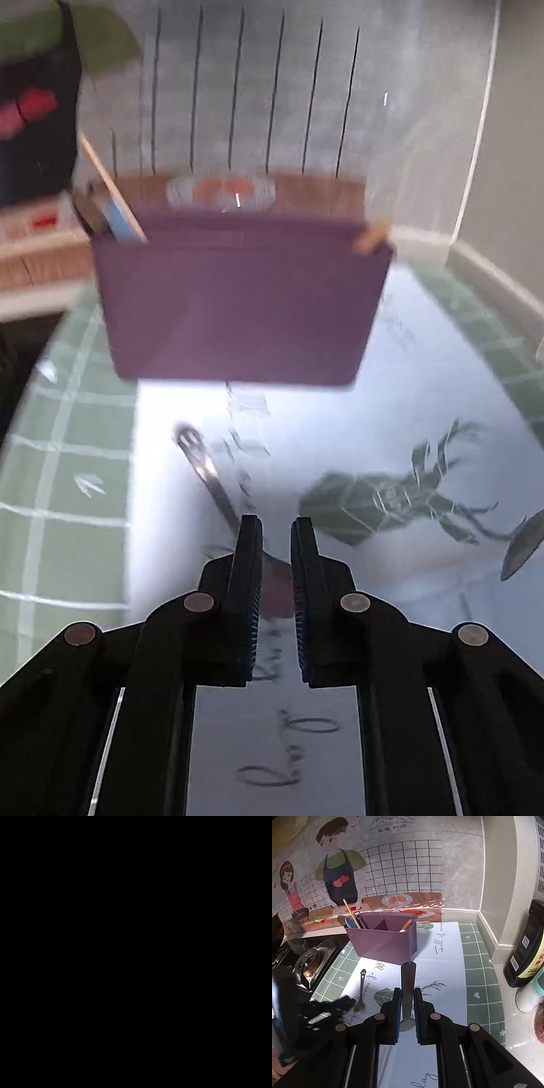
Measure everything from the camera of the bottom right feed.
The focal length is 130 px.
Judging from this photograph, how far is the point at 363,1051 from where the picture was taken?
0.044 metres

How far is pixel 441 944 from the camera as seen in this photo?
380 millimetres

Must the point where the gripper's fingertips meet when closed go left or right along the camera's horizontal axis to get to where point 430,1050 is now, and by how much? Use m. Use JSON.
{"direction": "right", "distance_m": 0.040}

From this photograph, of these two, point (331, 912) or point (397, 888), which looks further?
point (331, 912)

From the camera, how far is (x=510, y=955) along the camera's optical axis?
273 mm

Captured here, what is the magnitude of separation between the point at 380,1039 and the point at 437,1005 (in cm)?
21.0

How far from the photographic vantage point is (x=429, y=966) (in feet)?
1.067

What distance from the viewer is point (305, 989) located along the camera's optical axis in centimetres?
29.0

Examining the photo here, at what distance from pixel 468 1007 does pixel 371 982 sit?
0.766ft

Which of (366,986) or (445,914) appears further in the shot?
(445,914)

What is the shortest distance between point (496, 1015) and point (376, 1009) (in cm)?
25.6

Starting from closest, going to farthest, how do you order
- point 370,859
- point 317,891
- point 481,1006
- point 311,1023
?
point 311,1023 → point 481,1006 → point 370,859 → point 317,891

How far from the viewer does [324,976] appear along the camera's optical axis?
312 mm

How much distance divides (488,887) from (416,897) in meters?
0.254

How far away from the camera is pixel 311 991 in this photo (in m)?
0.286

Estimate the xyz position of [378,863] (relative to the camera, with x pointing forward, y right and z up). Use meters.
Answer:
(0.361, -0.102, 0.310)

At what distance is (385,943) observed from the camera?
303 millimetres

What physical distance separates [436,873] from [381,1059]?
20.28 inches

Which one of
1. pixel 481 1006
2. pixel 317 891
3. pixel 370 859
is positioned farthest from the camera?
pixel 317 891

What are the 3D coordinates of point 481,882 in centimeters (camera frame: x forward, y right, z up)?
(34.3, 25.0, 24.4)

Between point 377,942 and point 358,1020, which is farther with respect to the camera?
point 377,942

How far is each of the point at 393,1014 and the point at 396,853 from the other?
44.8 centimetres

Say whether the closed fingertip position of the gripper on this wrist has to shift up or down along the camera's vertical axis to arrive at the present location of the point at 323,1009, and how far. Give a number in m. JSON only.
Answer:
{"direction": "down", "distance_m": 0.047}

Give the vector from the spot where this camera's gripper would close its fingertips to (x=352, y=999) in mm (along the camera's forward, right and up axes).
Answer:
(86, -105, -45)

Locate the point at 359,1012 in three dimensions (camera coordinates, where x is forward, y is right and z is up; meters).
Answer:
(0.246, -0.106, -0.132)

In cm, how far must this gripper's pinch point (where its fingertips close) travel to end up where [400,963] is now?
20.9

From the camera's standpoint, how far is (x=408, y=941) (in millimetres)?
288
